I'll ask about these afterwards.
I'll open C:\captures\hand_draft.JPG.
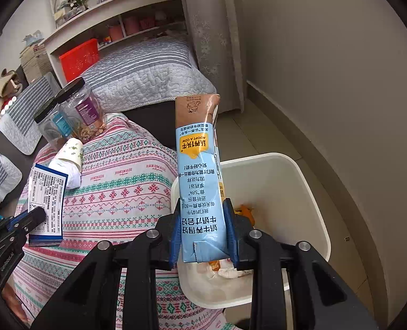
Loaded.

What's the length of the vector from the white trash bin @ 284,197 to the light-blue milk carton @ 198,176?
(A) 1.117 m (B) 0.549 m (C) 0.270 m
C
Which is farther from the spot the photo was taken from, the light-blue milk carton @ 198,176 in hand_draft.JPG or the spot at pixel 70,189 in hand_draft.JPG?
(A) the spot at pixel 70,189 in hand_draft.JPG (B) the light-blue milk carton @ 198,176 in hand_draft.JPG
A
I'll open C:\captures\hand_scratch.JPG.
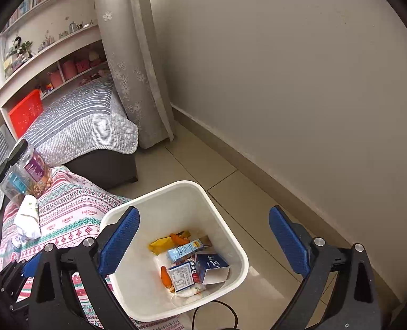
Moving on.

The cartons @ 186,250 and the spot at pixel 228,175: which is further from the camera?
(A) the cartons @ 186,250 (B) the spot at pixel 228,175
B
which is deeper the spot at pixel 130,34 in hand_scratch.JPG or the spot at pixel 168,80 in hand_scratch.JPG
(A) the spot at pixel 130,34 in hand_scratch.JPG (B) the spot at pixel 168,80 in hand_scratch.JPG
B
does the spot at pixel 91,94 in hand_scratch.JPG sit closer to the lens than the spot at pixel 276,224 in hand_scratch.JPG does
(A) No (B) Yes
A
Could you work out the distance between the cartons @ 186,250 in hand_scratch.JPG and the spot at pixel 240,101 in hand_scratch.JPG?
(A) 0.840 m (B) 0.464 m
B
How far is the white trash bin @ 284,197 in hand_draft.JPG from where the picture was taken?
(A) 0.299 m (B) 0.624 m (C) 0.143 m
A
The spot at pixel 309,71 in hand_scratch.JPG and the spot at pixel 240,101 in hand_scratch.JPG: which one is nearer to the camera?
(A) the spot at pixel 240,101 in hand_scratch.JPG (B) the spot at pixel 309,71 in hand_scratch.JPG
B
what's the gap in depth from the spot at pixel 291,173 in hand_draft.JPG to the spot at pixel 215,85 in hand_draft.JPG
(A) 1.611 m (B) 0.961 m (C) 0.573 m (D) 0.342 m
D
